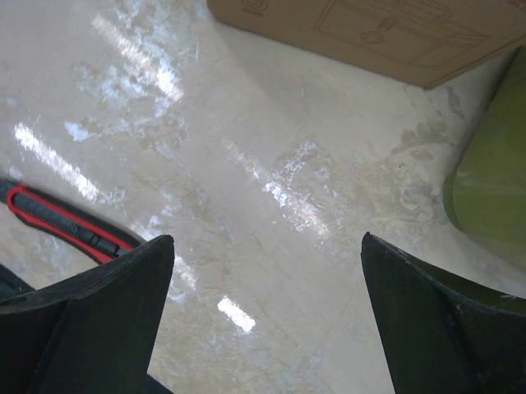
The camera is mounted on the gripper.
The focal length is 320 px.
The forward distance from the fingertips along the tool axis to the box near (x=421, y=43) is 19.8cm.
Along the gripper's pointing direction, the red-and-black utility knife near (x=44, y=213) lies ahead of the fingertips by 9.7cm.
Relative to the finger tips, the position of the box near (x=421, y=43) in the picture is higher.
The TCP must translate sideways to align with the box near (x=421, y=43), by 13.1cm right.
